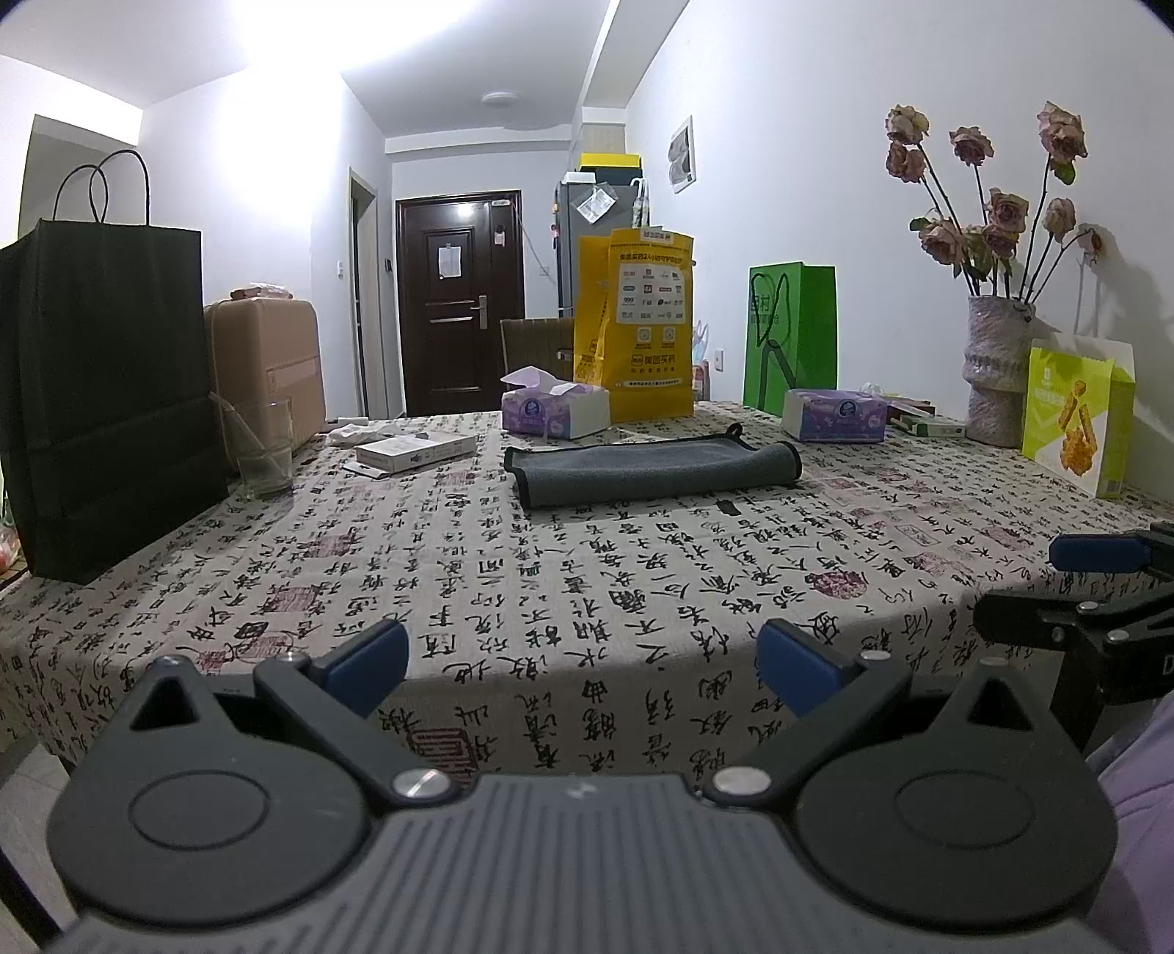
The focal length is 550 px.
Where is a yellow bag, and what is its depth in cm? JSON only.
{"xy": [633, 310], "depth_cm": 79.4}
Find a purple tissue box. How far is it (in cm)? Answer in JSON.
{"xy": [813, 415], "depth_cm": 69.7}
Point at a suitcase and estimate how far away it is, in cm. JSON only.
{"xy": [263, 343], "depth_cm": 58.5}
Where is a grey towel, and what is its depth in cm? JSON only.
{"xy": [695, 465], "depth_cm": 52.4}
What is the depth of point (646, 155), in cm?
299.8
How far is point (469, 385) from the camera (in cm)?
487.3
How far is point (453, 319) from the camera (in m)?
4.73
